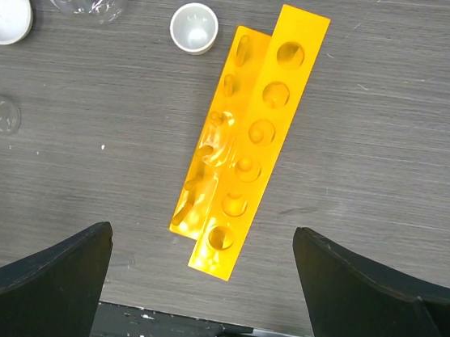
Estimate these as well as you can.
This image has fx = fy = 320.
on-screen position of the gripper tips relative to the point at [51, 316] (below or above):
above
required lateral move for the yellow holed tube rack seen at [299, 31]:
right
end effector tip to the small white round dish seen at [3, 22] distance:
353 mm
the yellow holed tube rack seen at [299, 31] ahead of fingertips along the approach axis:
169 mm
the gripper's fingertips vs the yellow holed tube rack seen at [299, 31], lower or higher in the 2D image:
lower
